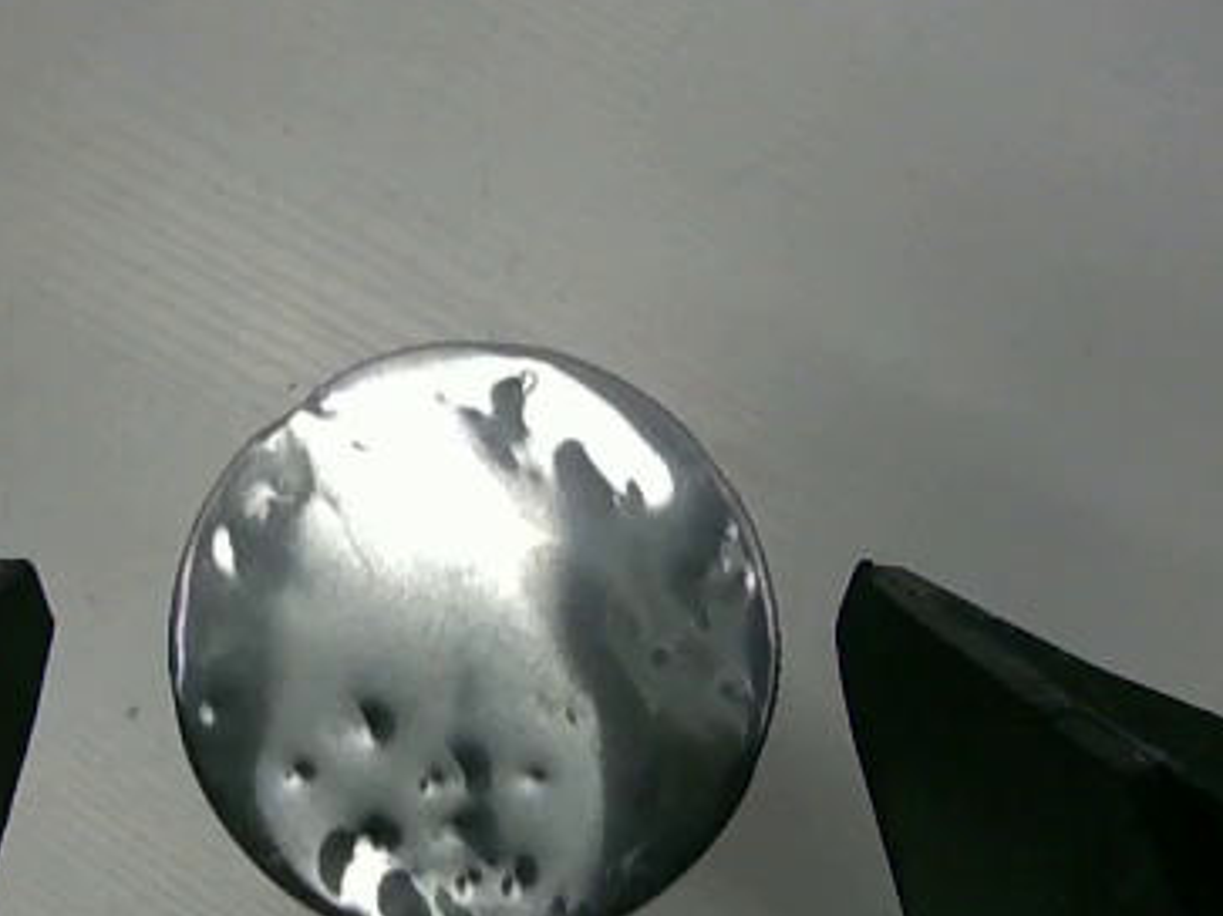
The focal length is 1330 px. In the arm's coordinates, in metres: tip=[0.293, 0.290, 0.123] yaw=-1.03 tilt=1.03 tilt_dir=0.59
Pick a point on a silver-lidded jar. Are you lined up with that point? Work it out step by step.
Silver-lidded jar: at (469, 651)
Where the gripper would land if lowered vertically: (433, 591)
Gap right in the picture ≈ 0.006 m
Gap up in the picture ≈ -0.006 m
Picture right, in the arm's axes = (cos(yaw), sin(yaw)) = (cos(-1.03), sin(-1.03)) = (0.515, -0.857)
Picture up, in the arm's axes = (-sin(yaw), cos(yaw)) = (0.857, 0.515)
Move = gap right * picture right + gap up * picture up = 0.006 * (0.515, -0.857) + (-0.006) * (0.857, 0.515) = (-0.002, -0.008) m
Target = tip + move = (0.293, 0.290) + (-0.002, -0.008) = (0.291, 0.282) m
Length of the move = sqrt((-0.002)^2 + (-0.008)^2) = 0.008 m
Lined up (within 0.02 m)? 0.008 < 0.02, so yes
